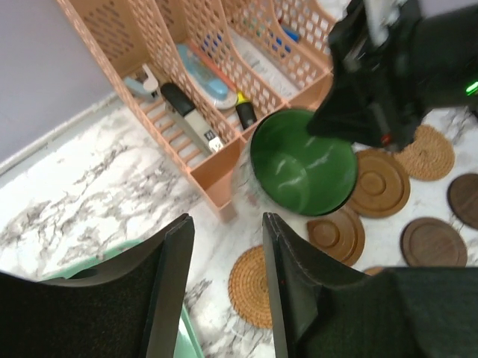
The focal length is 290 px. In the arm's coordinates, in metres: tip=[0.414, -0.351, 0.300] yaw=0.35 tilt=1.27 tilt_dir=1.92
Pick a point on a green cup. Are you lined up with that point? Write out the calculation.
Green cup: at (293, 171)
Going straight down, the gripper lands at: (238, 272)
Error right in the image ≈ 0.062 m
Error up in the image ≈ 0.092 m
Image right, in the arm's axes = (cos(yaw), sin(yaw)) = (cos(0.35), sin(0.35)) = (0.939, 0.343)
Image up, in the arm's axes = (-sin(yaw), cos(yaw)) = (-0.343, 0.939)
Move = error right * image right + error up * image up = 0.062 * (0.939, 0.343) + 0.092 * (-0.343, 0.939) = (0.027, 0.108) m
Target = tip + move = (0.414, -0.351) + (0.027, 0.108) = (0.441, -0.243) m
Length of the move = sqrt(0.027^2 + 0.108^2) = 0.111 m
Lined up (within 0.02 m)? 0.111 >= 0.02, so no
